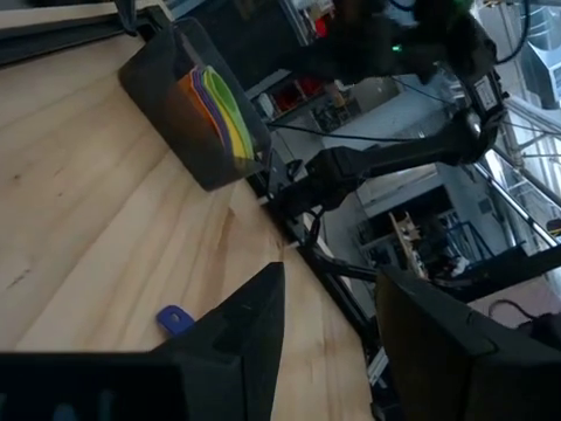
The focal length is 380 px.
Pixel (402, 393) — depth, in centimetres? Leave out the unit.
8.2
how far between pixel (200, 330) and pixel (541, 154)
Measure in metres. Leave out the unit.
5.193
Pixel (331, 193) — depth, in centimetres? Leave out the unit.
64.9
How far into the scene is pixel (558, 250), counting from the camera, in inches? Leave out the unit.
27.8
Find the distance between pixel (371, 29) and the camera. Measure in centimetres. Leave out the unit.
38.7
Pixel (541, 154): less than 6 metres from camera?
Yes
